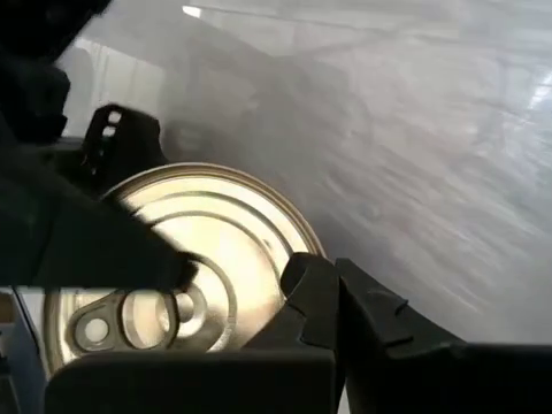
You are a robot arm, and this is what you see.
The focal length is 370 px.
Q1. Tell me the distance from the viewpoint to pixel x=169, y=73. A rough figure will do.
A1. Estimated at 0.23 meters.

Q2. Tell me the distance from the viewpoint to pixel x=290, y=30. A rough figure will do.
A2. Estimated at 0.16 meters.

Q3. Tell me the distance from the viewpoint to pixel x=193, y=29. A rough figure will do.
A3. Estimated at 0.21 meters.

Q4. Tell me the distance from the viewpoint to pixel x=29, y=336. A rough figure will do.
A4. Estimated at 0.39 meters.

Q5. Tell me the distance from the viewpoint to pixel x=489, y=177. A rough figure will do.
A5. Estimated at 0.11 meters.

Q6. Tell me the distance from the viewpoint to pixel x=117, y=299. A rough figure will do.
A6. Estimated at 0.13 meters.

